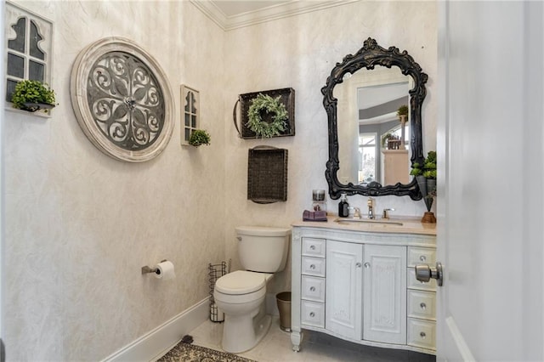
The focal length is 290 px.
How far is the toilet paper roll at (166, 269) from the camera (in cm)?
194.0
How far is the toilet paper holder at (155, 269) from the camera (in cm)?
193.8
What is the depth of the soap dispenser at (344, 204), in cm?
236.3
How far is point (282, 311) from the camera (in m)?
2.359
